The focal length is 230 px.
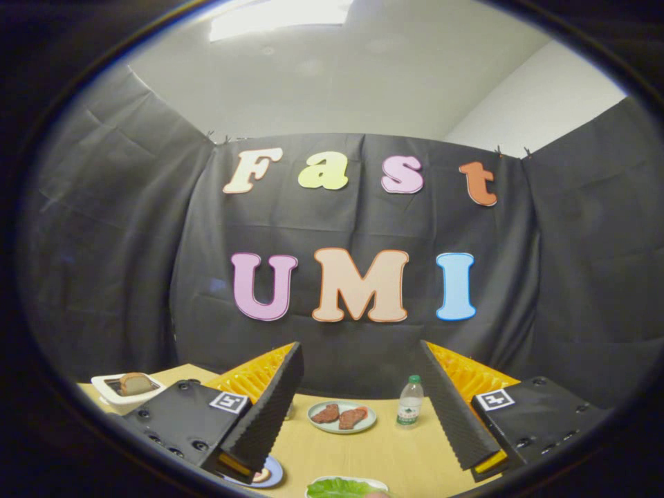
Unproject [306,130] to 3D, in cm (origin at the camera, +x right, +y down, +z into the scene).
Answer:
(-33.1, -147.4, 214.9)

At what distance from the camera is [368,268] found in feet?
2.701

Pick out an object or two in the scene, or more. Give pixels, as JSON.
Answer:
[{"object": "wooden table", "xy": [366, 453]}, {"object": "white toaster", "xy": [124, 389]}, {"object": "white tray", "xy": [369, 481]}]

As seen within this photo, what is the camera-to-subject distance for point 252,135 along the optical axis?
7.177ft

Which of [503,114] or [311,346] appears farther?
[503,114]

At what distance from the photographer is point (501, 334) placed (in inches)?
25.63

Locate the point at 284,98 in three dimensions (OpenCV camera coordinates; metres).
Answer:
(-0.537, -1.681, 1.714)

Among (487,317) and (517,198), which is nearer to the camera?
(487,317)

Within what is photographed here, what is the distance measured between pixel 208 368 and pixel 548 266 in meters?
1.574

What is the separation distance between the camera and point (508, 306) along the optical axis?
0.663 meters

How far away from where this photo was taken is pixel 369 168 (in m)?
0.936

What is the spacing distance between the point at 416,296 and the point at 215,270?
2.798 ft

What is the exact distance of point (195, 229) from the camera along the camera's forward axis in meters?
0.988

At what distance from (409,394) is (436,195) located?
84.0cm

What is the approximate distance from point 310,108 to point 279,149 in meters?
1.286

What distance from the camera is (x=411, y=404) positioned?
0.402 metres

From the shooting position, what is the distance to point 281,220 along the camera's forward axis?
3.069 feet

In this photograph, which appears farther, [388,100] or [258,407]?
[388,100]
